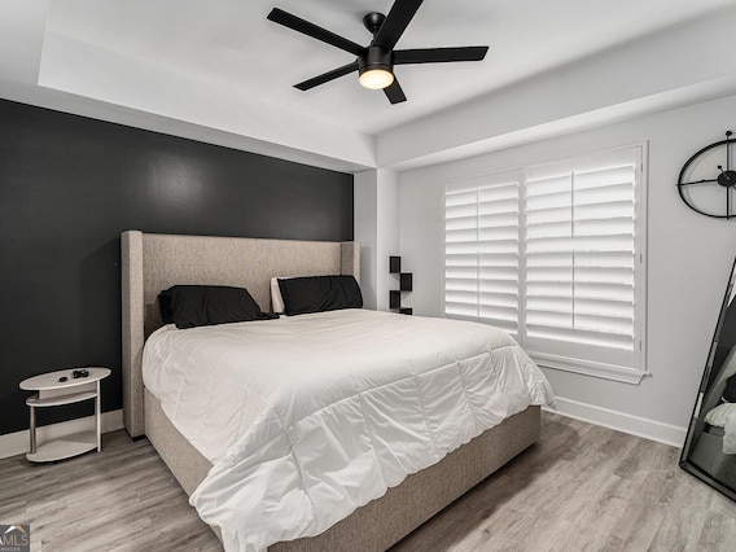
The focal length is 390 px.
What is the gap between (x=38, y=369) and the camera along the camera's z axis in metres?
2.71

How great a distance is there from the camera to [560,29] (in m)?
2.45

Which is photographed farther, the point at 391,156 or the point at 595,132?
the point at 391,156

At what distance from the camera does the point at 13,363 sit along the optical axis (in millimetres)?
2613

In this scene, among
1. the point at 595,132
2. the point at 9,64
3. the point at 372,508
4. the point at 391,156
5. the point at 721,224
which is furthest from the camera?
the point at 391,156

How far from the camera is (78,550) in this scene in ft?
5.62

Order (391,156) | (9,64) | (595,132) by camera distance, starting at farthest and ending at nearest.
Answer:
(391,156), (595,132), (9,64)

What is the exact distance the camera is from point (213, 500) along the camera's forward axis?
51.0 inches

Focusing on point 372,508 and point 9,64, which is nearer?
point 372,508

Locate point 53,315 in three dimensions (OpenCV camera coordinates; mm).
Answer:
(-2246, 282, 2766)

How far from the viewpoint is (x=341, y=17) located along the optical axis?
7.62ft

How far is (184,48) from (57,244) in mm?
1645

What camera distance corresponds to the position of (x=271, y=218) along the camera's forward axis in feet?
13.4

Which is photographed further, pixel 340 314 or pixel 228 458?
pixel 340 314

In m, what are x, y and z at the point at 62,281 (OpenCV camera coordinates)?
(-2.21, 0.04, 2.80)

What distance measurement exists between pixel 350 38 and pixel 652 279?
274 centimetres

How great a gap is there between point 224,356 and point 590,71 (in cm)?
308

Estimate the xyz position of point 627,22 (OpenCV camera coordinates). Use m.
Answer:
(1.57, -1.53, 2.39)

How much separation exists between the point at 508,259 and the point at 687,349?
146cm

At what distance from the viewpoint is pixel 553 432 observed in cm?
302

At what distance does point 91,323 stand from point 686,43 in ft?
14.6

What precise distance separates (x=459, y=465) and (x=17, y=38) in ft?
10.3

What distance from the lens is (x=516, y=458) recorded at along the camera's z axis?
260 cm
